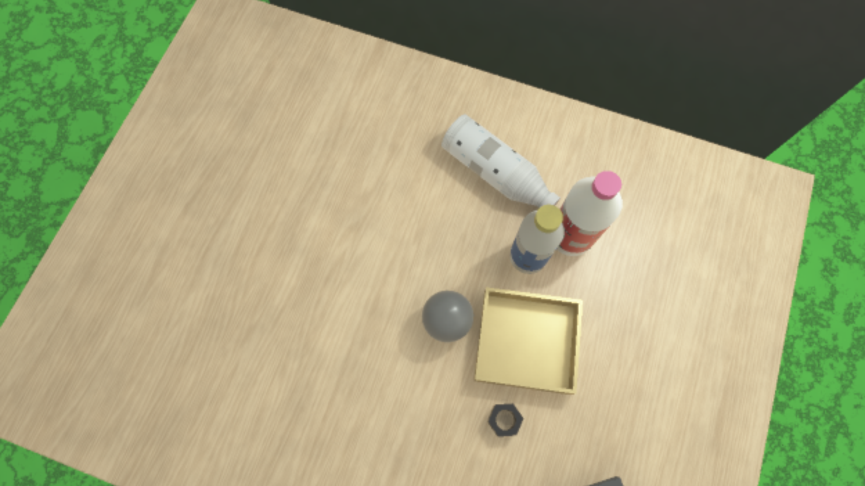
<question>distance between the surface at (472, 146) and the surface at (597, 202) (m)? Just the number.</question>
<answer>0.205</answer>
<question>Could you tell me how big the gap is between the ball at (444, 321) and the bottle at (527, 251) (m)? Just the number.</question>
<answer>0.086</answer>
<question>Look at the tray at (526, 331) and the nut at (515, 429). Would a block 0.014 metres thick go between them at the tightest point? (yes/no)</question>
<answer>yes</answer>
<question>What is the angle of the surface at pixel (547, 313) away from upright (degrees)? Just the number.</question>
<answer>90</answer>
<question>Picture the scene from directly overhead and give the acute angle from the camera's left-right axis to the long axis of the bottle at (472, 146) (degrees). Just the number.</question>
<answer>41</answer>
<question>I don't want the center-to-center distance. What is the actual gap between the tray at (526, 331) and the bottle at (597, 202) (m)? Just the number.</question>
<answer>0.068</answer>
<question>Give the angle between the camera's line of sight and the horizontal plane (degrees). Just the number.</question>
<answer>72</answer>
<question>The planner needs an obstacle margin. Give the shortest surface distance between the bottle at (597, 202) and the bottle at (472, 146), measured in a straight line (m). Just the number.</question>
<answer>0.010</answer>
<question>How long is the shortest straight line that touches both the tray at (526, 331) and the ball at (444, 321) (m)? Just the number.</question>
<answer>0.011</answer>
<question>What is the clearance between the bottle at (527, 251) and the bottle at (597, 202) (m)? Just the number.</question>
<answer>0.011</answer>
